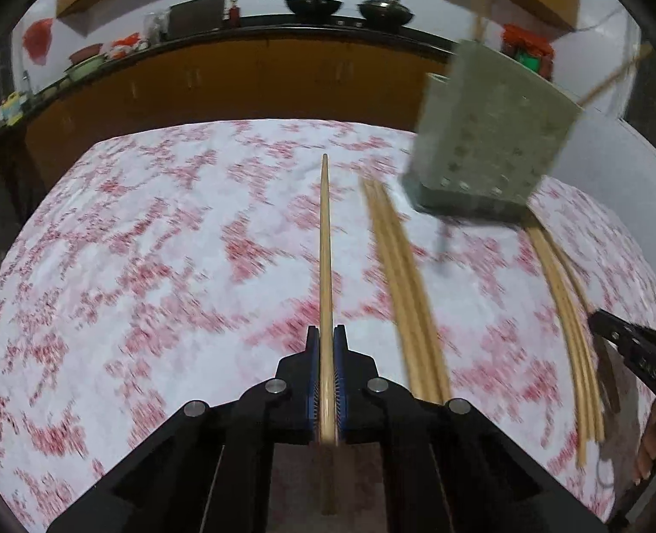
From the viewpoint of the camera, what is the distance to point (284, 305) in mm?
143

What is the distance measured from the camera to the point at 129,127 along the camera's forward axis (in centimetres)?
110.3

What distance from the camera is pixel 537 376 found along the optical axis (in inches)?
4.83

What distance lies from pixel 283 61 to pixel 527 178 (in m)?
1.270

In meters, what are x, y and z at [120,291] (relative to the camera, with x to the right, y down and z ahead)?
(-0.135, 0.016, 0.133)

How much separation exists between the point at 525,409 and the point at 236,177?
0.919ft

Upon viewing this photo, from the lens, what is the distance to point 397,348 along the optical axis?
13.3 centimetres

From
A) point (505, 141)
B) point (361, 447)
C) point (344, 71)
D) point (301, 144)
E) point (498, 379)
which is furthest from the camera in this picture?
point (344, 71)

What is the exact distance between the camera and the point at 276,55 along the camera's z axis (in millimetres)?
946

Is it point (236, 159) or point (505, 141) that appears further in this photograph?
point (236, 159)

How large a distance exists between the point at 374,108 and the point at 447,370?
1398 millimetres

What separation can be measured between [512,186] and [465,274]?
0.343ft

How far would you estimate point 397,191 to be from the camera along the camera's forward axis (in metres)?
0.223

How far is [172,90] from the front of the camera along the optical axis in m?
1.000

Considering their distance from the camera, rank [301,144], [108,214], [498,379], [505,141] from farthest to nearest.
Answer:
1. [301,144]
2. [108,214]
3. [505,141]
4. [498,379]

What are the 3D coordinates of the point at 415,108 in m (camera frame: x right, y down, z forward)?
(0.469, -0.848, 1.177)

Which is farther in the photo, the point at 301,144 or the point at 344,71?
the point at 344,71

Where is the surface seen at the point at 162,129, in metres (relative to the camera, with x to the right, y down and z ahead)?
(-0.235, -0.195, 0.286)

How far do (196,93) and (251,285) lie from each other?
1.440m

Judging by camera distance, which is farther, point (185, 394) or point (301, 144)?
point (301, 144)

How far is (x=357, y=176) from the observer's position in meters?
0.231

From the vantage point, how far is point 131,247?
155 mm

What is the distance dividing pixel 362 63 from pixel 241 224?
128.0cm
